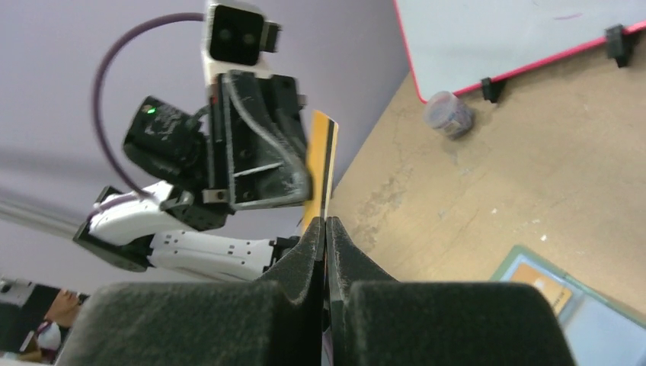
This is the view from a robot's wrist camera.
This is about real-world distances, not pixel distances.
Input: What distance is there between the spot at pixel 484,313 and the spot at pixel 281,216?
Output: 84.8 cm
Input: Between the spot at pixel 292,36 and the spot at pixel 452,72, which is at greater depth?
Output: the spot at pixel 292,36
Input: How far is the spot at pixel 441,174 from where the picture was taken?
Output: 51.4 cm
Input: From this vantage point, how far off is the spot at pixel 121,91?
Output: 63.5 cm
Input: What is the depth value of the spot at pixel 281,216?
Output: 86.7 cm
